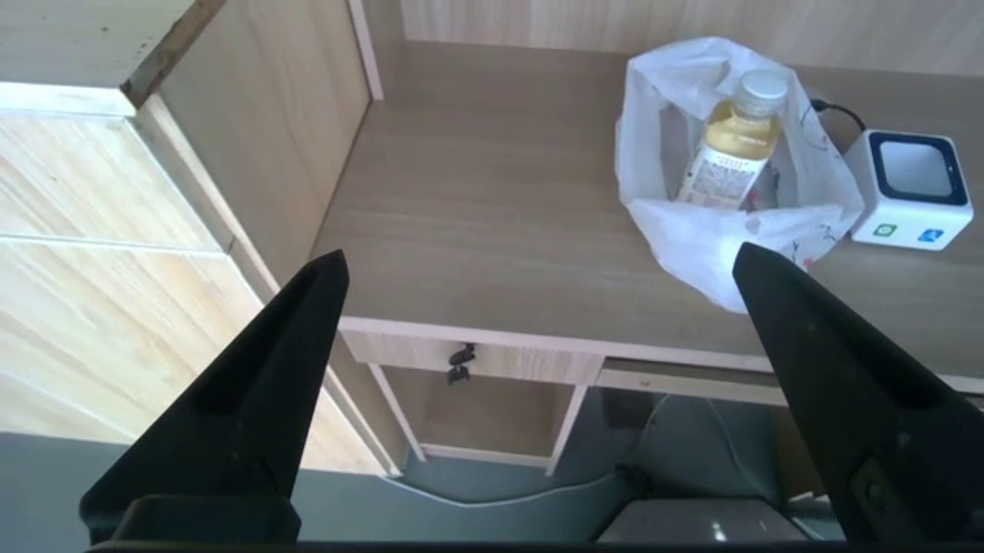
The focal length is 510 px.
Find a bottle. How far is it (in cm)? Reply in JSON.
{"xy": [743, 131], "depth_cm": 43.9}
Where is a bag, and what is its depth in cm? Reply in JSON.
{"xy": [692, 237], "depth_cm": 44.8}
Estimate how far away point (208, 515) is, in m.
0.067
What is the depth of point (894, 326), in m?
0.503
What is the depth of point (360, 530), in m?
1.056
